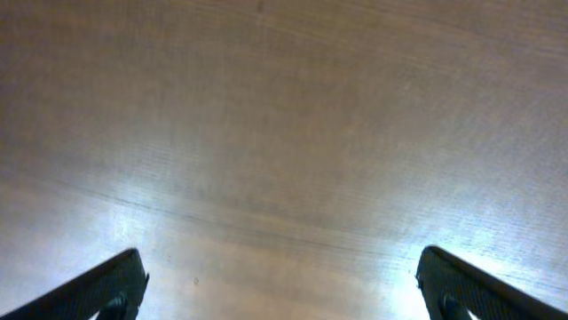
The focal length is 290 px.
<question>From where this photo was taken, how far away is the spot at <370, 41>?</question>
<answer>7.4 in</answer>
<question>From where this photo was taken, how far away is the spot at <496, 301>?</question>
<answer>2.4 in</answer>
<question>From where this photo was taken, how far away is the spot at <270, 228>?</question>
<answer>9.6 in</answer>
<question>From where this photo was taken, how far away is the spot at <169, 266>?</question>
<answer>10.7 in</answer>
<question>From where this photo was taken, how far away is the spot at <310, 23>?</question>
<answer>7.4 in</answer>
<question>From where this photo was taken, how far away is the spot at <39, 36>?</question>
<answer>8.4 in</answer>
